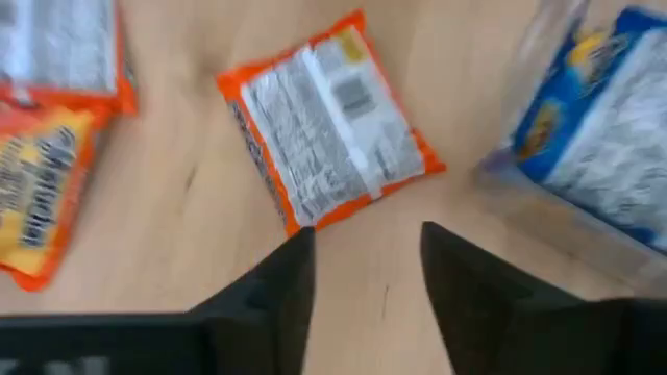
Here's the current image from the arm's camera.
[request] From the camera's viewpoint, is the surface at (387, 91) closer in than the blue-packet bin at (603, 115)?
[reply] nope
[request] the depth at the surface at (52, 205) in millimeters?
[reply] 238 mm
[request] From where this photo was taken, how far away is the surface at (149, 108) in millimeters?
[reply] 268 mm
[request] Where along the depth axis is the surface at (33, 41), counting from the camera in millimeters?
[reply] 230 mm
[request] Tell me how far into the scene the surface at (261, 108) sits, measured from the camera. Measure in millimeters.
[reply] 238 mm
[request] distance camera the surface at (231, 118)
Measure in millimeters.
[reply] 264 mm
